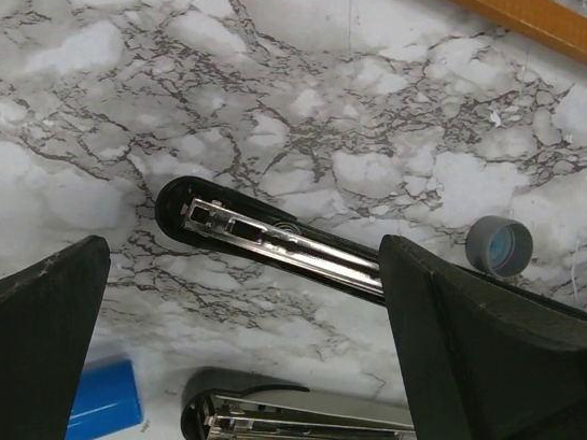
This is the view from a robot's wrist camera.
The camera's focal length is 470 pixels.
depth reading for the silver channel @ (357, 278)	211 millimeters
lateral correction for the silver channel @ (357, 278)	48 millimeters to the right
